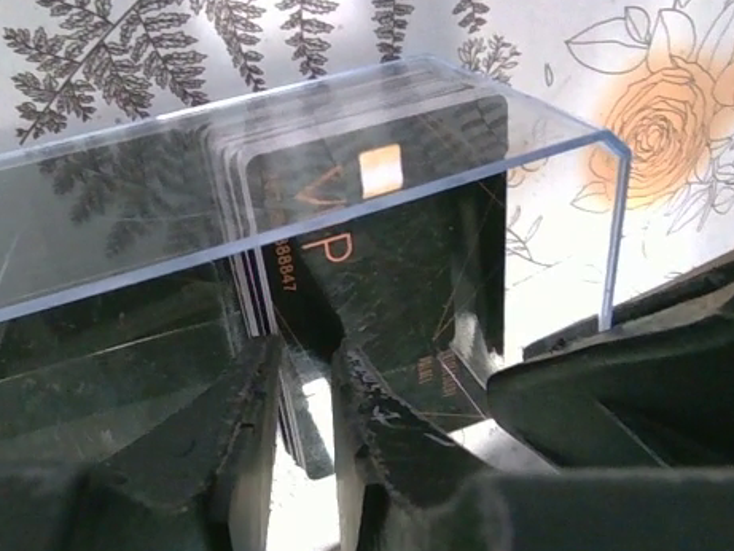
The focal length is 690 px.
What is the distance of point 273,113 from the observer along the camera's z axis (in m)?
0.141

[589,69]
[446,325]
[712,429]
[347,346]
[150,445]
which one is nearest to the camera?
[150,445]

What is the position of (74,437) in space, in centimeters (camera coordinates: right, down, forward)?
(-6.8, 3.7, 15.4)

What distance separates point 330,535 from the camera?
231 mm

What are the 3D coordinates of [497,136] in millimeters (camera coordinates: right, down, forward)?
(24, -26, 128)

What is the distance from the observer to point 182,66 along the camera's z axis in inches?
5.43

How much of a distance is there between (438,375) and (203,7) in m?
0.096

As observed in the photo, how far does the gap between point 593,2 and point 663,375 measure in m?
0.100

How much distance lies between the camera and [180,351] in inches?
5.80

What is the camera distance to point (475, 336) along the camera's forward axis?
162 millimetres

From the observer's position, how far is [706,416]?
0.108 metres

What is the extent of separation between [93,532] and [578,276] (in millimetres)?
195

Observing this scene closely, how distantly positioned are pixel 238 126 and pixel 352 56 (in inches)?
1.27

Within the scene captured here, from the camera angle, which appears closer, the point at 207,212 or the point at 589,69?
the point at 207,212

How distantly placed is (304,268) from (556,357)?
51mm

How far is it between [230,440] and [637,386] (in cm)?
6.9

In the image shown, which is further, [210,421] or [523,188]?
[523,188]

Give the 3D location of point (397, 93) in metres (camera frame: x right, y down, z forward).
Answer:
(0.006, -0.038, 0.145)

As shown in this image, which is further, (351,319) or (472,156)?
(351,319)

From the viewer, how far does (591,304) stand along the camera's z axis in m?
0.223

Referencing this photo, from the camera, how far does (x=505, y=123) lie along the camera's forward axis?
0.433ft

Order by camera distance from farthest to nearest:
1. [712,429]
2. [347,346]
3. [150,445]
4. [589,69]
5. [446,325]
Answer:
[589,69] → [446,325] → [347,346] → [712,429] → [150,445]

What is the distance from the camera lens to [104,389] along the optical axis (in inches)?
5.82
